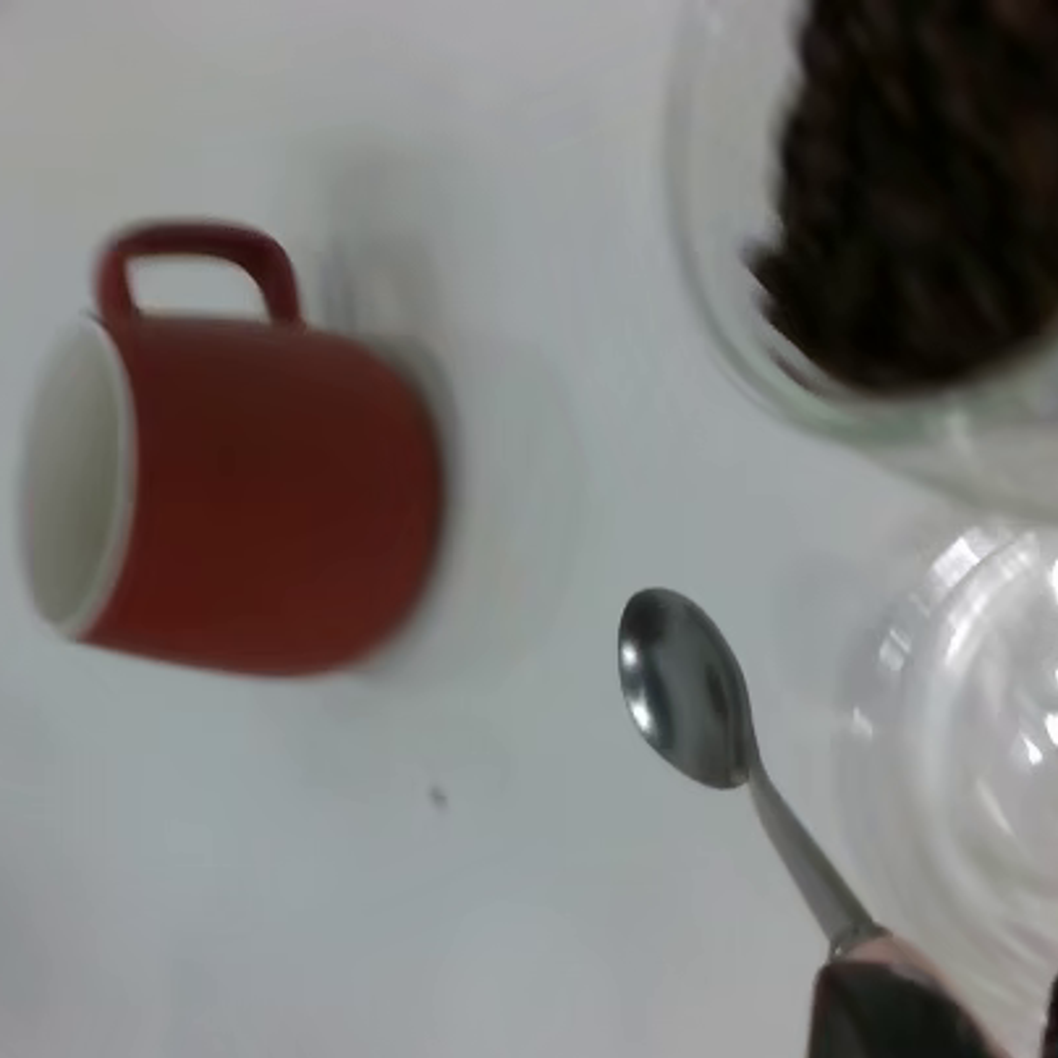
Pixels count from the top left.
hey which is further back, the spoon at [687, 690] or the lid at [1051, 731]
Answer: the lid
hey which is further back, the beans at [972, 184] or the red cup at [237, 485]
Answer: the red cup
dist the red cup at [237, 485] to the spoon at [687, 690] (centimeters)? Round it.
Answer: 18 centimeters
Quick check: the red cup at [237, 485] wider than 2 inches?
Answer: yes
